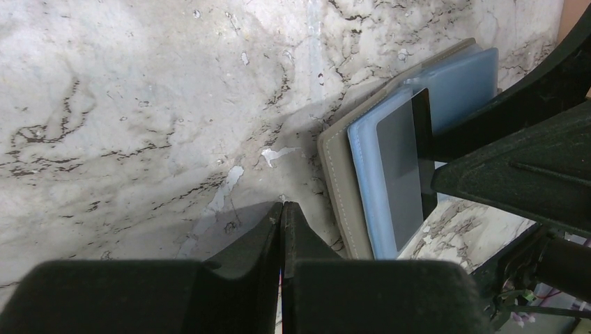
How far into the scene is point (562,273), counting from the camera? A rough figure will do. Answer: 14 in
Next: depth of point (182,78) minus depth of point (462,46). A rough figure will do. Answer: -4 in
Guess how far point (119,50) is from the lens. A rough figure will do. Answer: 4 in
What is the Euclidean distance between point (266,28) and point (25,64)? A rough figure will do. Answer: 3 in
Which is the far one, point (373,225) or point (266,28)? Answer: Point (373,225)
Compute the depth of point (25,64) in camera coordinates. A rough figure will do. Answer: 3 in
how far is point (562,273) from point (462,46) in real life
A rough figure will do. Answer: 13 in
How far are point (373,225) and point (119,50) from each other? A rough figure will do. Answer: 5 in
